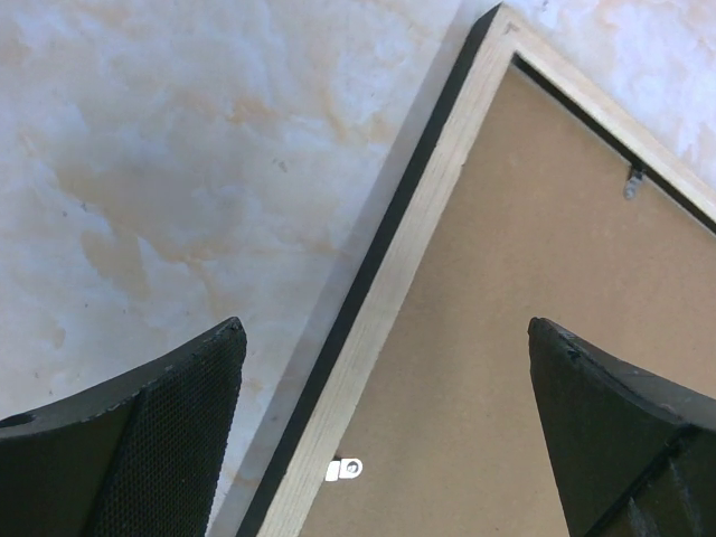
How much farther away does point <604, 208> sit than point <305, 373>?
about 5.0 cm
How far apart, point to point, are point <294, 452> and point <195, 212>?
about 9.5 cm
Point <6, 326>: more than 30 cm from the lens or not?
no
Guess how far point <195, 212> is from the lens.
about 18.1 cm
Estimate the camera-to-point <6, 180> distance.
about 16.1 cm
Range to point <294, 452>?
about 17.7 cm
